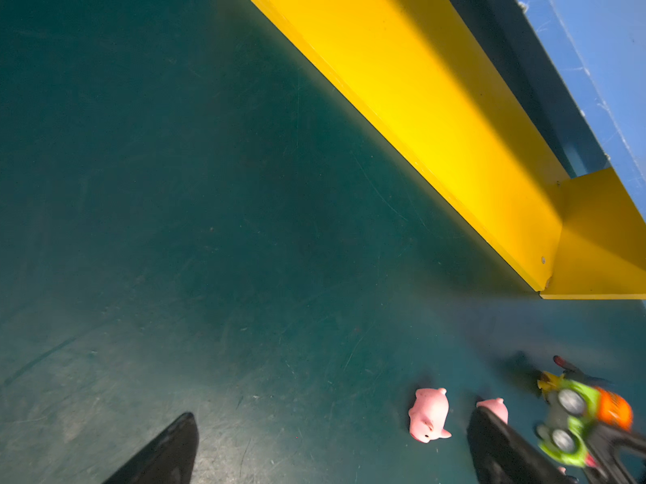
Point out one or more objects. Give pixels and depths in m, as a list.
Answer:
- floor [159, 251]: 0.179 m

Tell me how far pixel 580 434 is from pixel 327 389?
164 mm

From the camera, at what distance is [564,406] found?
0.519 ft

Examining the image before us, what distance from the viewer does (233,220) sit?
0.663 feet

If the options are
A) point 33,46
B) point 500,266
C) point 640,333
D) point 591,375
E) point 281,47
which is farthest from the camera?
point 640,333

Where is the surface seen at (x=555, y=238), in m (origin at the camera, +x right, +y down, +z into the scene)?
(0.337, -0.003, 0.383)

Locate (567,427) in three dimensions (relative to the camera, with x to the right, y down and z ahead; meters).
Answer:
(0.151, 0.107, 0.155)

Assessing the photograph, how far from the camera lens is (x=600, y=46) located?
183mm

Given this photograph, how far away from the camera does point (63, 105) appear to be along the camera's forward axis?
17.0cm

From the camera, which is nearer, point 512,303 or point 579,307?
point 512,303

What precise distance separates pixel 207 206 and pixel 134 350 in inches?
3.78

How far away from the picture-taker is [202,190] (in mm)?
196

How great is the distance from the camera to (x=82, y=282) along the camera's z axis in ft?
0.526

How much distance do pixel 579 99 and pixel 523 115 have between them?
0.794 feet

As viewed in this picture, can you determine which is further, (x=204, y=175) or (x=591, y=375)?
(x=591, y=375)

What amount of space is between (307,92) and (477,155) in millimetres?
213

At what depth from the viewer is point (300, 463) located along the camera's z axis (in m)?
0.197

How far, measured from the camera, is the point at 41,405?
0.474ft
